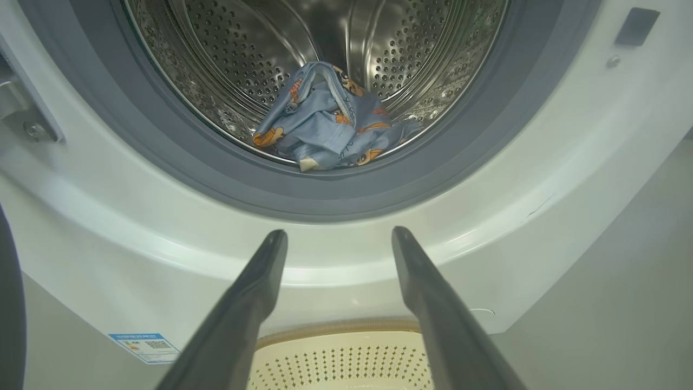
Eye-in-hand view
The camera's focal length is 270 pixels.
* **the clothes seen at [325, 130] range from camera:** 26.6 cm
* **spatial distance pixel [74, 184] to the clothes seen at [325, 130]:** 21.2 cm
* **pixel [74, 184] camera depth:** 19.9 cm
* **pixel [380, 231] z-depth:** 26.2 cm
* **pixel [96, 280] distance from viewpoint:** 25.6 cm
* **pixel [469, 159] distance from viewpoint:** 21.3 cm
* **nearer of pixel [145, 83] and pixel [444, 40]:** Pixel [145, 83]
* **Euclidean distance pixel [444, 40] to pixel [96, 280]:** 60.7 cm
